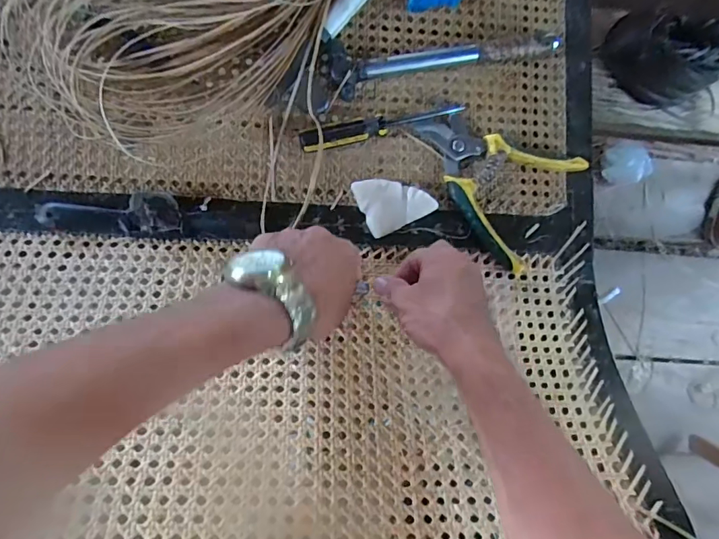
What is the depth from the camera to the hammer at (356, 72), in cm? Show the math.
Edges: (313, 101), (561, 37)
Real size across the line of sight: about 26.8 cm
Size in the image = sqrt((561 - 313)^2 + (101 - 37)^2) = 256 px
Focal length: about 460 px
Distance from the camera = focal length * real size / size in the image = 460 * 26.8 / 256 = 48.2 cm
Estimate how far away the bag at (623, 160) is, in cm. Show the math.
Edges: (600, 163), (652, 163)
Real size across the line of sight: about 14.5 cm
Size in the image = 652 - 600 = 52 px
Distance from the camera = focal length * real size / size in the image = 460 * 14.5 / 52 = 128.3 cm
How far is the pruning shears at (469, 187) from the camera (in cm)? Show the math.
Edges: (415, 123), (523, 274)
Real size across the line of sight: about 19.1 cm
Size in the image = sqrt((523 - 415)^2 + (274 - 123)^2) = 186 px
Distance from the camera = focal length * real size / size in the image = 460 * 19.1 / 186 = 47.2 cm
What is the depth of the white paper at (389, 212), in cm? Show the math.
Edges: (370, 232), (435, 199)
Real size across the line of sight: about 7.3 cm
Size in the image = sqrt((435 - 370)^2 + (232 - 199)^2) = 73 px
Distance from the camera = focal length * real size / size in the image = 460 * 7.3 / 73 = 46.0 cm
